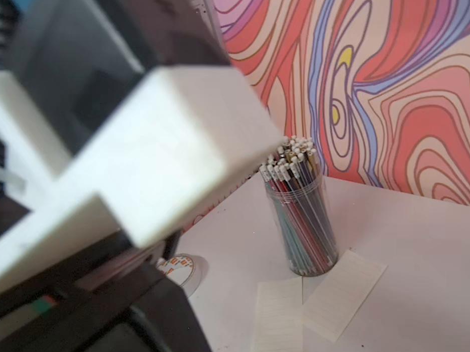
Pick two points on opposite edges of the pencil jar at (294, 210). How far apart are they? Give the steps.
Physical size ~ 7.4 cm
Opposite edges: (274, 217), (325, 201)
Size in pixels = sqrt((325 - 274)**2 + (217 - 201)**2) = 53 px
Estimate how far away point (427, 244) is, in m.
0.52
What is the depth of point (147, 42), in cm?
6.0
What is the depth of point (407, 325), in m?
0.42
